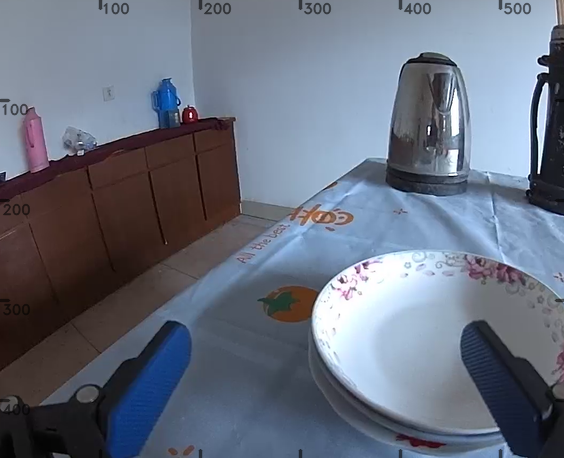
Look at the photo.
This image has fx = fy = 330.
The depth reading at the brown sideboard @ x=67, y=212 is 143.2 centimetres.
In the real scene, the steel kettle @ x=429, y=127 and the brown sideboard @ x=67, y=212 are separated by 166.2 centimetres, point to point.
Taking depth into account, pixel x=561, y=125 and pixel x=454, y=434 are 52.7 centimetres apart.
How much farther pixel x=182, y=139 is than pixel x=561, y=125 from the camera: 163.2 centimetres.
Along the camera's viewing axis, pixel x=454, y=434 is 10.4 centimetres out.
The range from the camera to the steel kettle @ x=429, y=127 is 49.0 centimetres.
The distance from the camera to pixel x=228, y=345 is 24.0 centimetres.
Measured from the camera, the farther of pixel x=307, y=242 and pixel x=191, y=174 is pixel x=191, y=174.
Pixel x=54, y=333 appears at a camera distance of 142.6 centimetres.
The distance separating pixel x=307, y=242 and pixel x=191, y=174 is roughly 190.7 centimetres.
